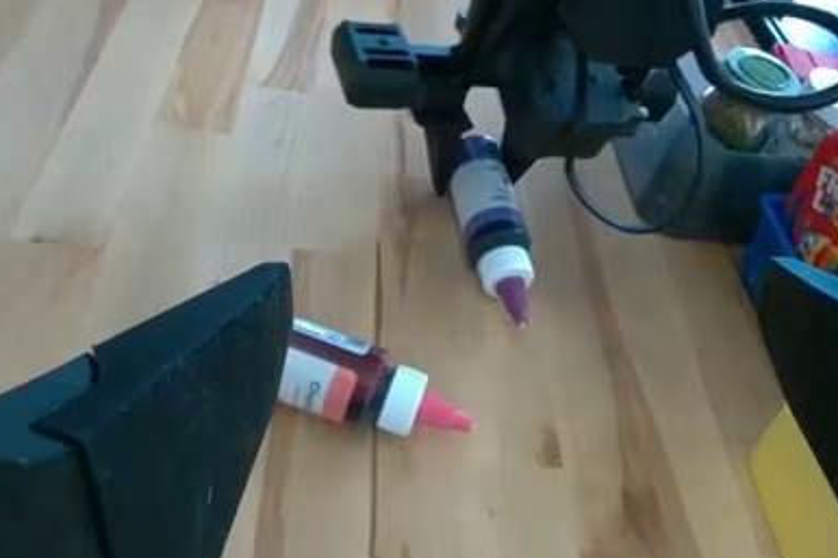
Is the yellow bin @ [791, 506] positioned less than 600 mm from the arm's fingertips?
Yes.
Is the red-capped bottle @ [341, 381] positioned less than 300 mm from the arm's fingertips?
Yes.
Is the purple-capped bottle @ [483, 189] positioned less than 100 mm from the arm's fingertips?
No.
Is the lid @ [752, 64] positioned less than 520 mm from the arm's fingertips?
Yes.
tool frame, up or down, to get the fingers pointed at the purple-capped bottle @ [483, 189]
Down.
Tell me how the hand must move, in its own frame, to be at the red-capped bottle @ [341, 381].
65 mm left, 122 mm down and 146 mm forward.
